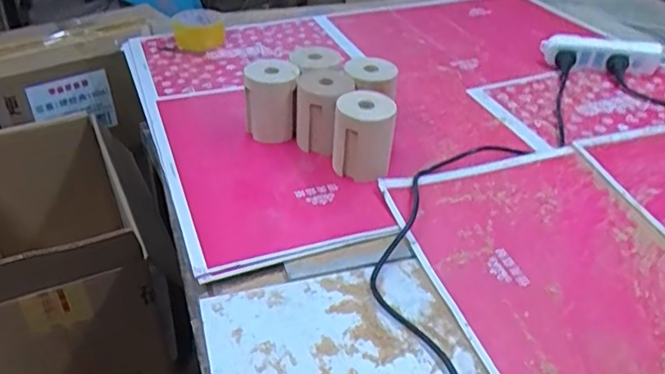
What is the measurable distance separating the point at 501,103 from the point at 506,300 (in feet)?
1.405

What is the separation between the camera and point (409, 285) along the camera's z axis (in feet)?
2.122

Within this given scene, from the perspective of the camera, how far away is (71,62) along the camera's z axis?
1461 millimetres

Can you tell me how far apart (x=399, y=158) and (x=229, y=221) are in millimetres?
262

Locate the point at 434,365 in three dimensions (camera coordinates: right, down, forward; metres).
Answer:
(0.100, 0.175, 0.560)

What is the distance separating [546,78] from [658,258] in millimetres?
442

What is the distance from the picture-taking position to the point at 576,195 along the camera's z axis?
77.3cm

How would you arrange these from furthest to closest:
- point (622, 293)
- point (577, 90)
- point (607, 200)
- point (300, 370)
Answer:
1. point (577, 90)
2. point (607, 200)
3. point (622, 293)
4. point (300, 370)

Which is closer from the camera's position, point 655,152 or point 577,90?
point 655,152

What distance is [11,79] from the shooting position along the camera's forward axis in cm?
148.0

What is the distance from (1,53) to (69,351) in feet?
3.201

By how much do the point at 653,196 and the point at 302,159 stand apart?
483 millimetres

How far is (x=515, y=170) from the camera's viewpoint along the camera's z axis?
810 millimetres

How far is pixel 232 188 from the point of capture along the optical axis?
75.6 centimetres

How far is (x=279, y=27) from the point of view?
119.9 cm

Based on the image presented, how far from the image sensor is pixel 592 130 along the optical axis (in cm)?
89.7

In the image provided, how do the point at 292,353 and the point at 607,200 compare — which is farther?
the point at 607,200

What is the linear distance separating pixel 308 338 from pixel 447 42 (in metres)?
0.786

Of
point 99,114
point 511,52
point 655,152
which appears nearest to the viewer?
point 655,152

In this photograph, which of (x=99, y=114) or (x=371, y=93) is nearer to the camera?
(x=371, y=93)

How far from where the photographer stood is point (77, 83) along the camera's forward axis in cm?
139.6

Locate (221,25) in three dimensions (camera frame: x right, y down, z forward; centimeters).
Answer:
(-22.2, -32.4, 114.6)

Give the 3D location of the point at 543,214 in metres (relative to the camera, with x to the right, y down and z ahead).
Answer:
(0.276, 0.036, 0.748)
